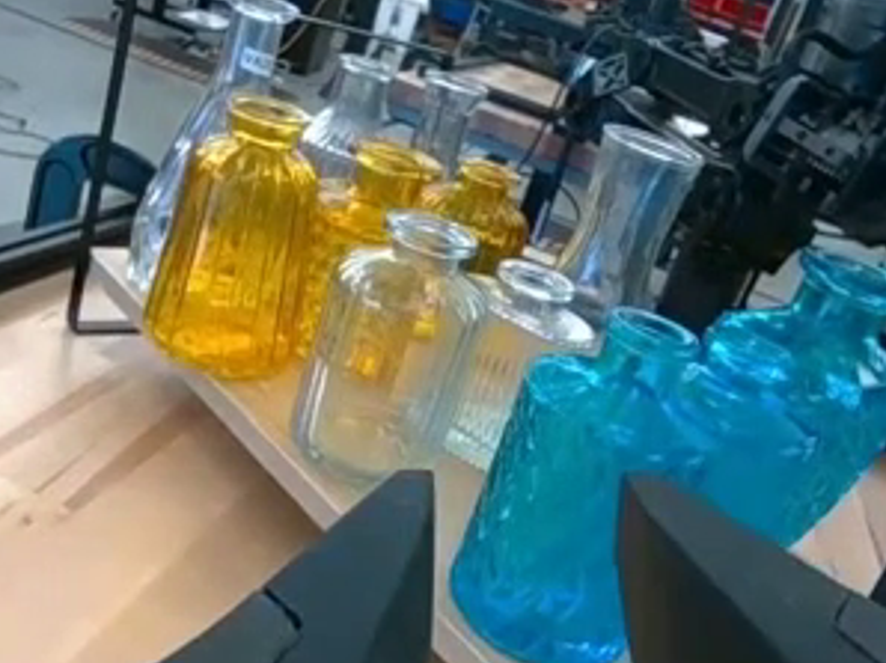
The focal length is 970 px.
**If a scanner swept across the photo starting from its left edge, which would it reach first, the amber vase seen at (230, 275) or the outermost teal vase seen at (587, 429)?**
the amber vase

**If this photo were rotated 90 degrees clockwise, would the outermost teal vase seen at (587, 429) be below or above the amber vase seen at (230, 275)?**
below

